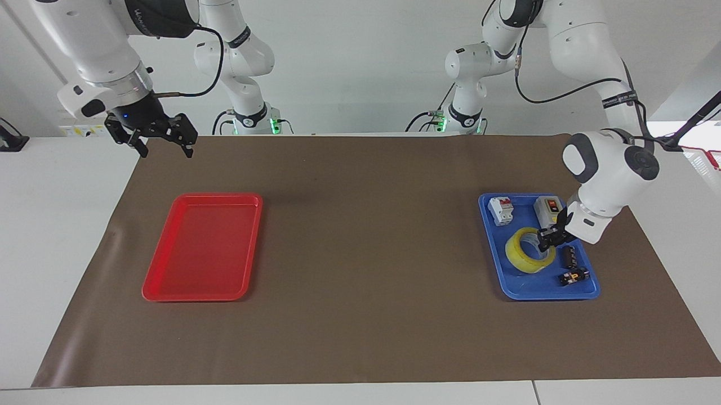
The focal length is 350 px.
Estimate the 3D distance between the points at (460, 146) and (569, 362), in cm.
71.9
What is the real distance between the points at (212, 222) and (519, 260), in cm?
86.0
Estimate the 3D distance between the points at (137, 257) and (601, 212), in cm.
114.1
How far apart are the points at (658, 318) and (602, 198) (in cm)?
46.5
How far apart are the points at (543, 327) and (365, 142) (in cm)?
78.2
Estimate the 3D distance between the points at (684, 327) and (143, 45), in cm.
219.9
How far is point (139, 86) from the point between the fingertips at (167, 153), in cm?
19.1
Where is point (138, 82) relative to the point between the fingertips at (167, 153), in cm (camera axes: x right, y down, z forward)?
4.8, -8.9, -16.9
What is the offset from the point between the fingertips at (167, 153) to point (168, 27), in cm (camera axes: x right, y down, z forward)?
10.7, -16.5, -19.0
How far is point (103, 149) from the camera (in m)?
1.182
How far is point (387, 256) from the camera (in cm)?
97.0
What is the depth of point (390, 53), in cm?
166.7
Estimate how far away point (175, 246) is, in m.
0.970
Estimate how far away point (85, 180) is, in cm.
110.7
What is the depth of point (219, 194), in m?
1.055
